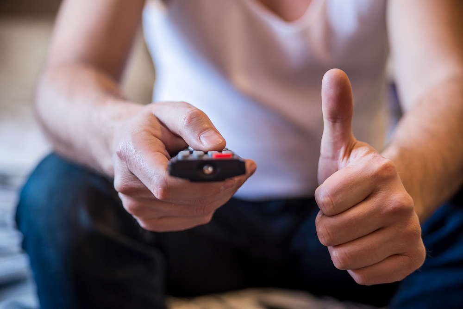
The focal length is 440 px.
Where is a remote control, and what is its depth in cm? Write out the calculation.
Pixel: (206, 165)
Edges: (168, 165), (244, 165)
Size in pixels = 244 − 168 = 76 px
Real size ≈ 4.8 cm
Depth = focal length × real size ÷ size in pixels = 440 × 4.8 ÷ 76 = 27.8 cm
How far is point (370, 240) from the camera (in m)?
0.323
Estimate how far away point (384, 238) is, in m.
0.322
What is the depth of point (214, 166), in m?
0.279
